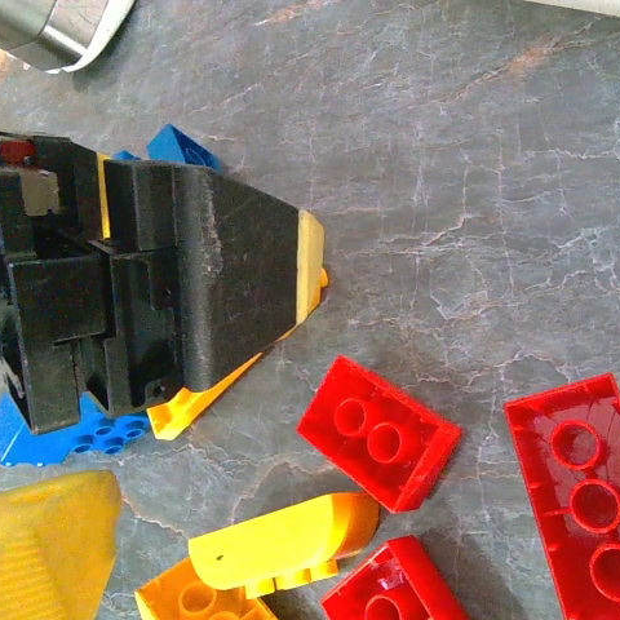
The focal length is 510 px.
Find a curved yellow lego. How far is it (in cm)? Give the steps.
Location: (288, 548)
Edge pixels: (200, 577), (377, 519)
Apparent size = √((377 - 200)² + (577 - 519)²) = 186 px
Real size ≈ 6.3 cm
Distance from the camera = focal length × real size / apparent size = 510 × 6.3 / 186 = 17.3 cm
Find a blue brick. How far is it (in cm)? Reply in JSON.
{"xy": [100, 433], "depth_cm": 23.7}
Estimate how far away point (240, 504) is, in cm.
21.2
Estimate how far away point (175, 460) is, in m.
0.238
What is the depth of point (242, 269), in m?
0.136
